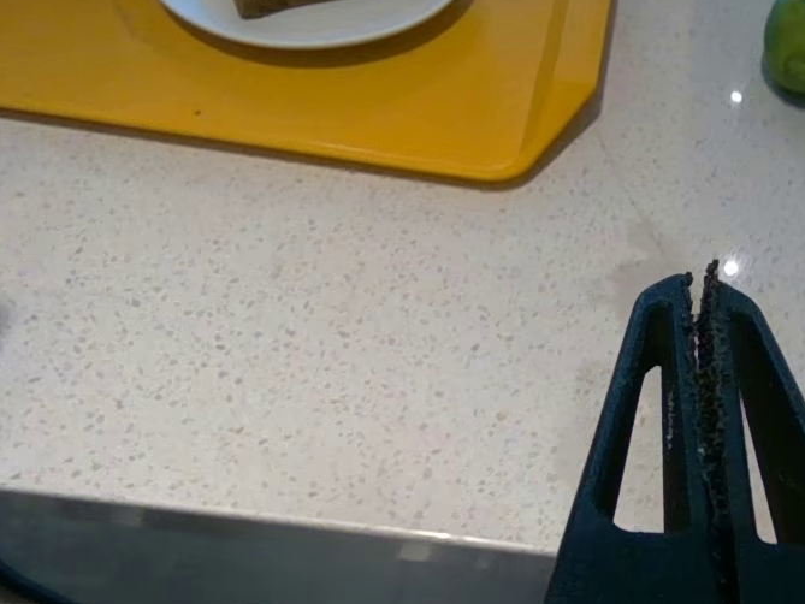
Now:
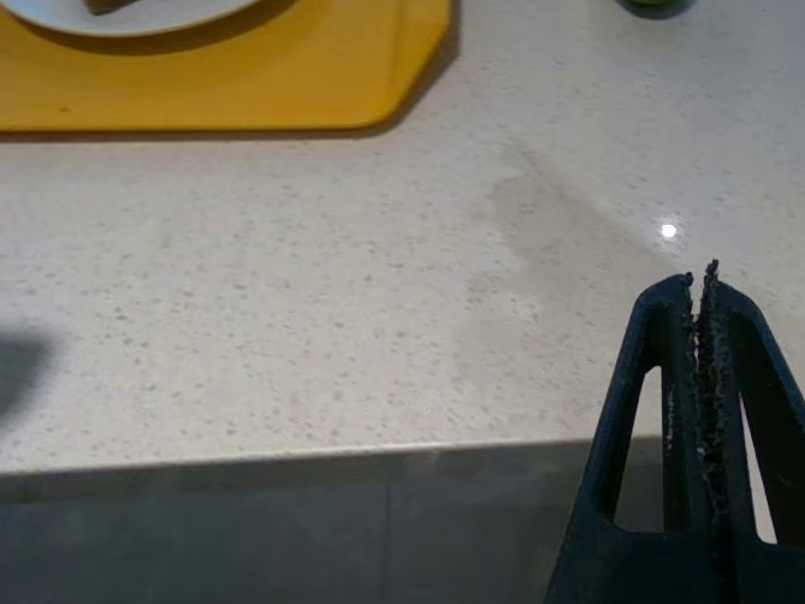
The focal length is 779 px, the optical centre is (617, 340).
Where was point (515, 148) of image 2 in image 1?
[643, 229]
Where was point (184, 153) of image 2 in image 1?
[307, 177]
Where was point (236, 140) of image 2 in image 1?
[361, 172]
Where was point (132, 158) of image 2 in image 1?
[256, 174]
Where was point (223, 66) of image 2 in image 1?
[358, 90]
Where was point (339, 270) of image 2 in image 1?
[447, 332]
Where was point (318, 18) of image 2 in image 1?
[459, 53]
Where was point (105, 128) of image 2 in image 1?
[234, 139]
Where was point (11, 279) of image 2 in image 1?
[119, 285]
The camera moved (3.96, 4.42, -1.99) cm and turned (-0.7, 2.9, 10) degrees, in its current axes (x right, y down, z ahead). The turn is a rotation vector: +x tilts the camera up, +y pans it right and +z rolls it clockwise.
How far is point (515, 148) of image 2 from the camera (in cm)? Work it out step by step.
Same point in image 1: (643, 229)
Lens distortion: small
Without the rotation = (643, 229) rotated by (0.7, -2.9, -10) degrees = (583, 220)
Shift in y = 220 − 148 = 72 px
Pixels from centre = 220 − 340 = -120 px
Depth = (focal length × move down − pixels from centre × move ahead) / shift = (779 × 4.42 − (-120) × (-1.99)) / 72 = (3443.18 − 238.8) / 72 = 3204.38 / 72 = 44.5 cm
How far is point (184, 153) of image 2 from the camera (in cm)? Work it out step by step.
Same point in image 1: (307, 177)
Lens distortion: small
Without the rotation = (307, 177) rotated by (0.7, -2.9, -10) degrees = (234, 225)
Shift in y = 225 − 153 = 72 px
Pixels from centre = 225 − 340 = -115 px
Depth = (focal length × move down − pixels from centre × move ahead) / shift = (779 × 4.42 − (-115) × (-1.99)) / 72 = (3443.18 − 228.85) / 72 = 3214.33 / 72 = 44.6 cm
